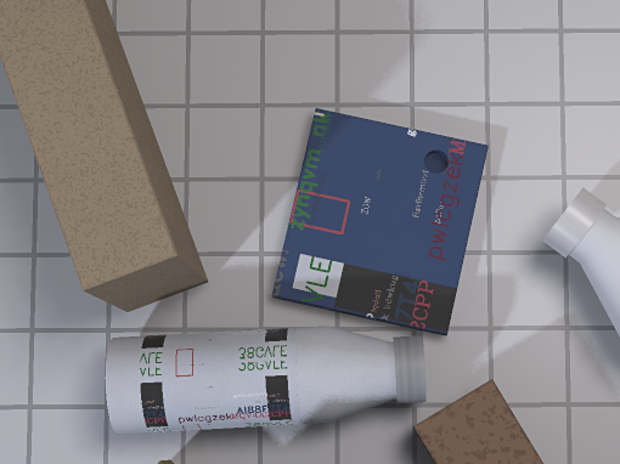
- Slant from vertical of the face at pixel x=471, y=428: 90°
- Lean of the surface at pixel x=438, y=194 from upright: 90°
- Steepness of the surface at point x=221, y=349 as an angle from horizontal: 36°
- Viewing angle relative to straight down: 10°
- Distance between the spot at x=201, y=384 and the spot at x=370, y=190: 12cm
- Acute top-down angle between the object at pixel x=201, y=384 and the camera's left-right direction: 3°
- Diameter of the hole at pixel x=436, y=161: 1cm
